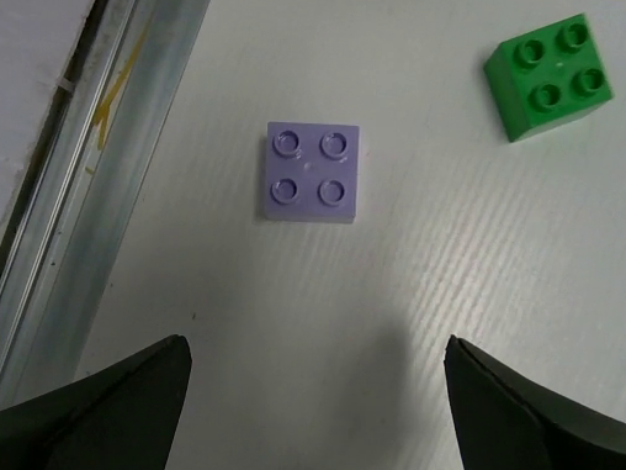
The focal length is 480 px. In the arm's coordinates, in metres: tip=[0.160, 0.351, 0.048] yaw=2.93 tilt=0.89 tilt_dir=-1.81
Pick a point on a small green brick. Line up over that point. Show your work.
Small green brick: at (546, 72)
Where the gripper would land: (316, 338)
Gap right in the image: about 0.077 m
Gap up in the image: about 0.094 m
Image right, in the arm's axes = (cos(yaw), sin(yaw)) = (cos(2.93), sin(2.93)) = (-0.978, 0.210)
Image up, in the arm's axes = (-sin(yaw), cos(yaw)) = (-0.210, -0.978)
Move = gap right * image right + gap up * image up = 0.077 * (-0.978, 0.210) + 0.094 * (-0.210, -0.978) = (-0.095, -0.076) m
Goal = tip + move = (0.160, 0.351) + (-0.095, -0.076) = (0.065, 0.275) m
Distance to move = sqrt((-0.095)^2 + (-0.076)^2) = 0.122 m
Already lined up (within 0.02 m)? 0.122 >= 0.02, so no
